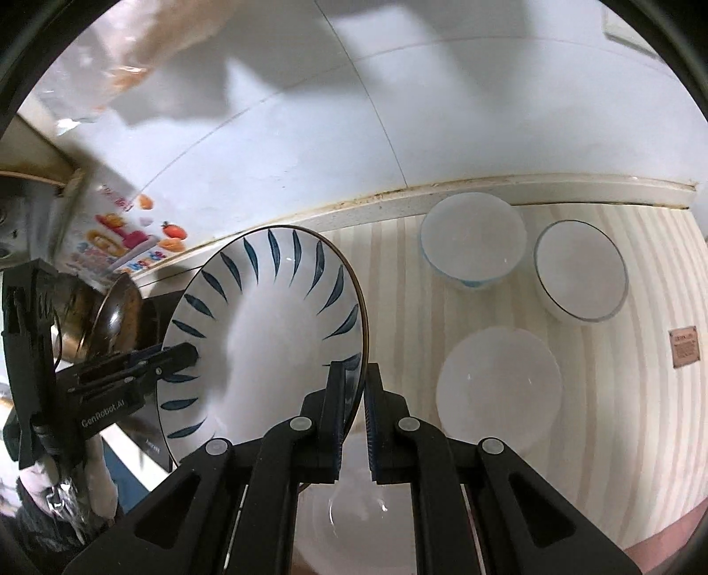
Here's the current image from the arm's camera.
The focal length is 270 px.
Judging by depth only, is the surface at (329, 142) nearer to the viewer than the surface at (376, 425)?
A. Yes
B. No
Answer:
B
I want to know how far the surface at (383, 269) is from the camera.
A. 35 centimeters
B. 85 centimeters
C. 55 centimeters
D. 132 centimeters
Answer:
A
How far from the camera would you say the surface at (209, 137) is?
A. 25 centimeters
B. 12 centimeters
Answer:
A
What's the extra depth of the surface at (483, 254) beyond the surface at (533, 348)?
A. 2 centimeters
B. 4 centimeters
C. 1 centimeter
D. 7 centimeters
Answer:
B
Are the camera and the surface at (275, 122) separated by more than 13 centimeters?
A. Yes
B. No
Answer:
A
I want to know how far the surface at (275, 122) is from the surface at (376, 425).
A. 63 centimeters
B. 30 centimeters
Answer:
B
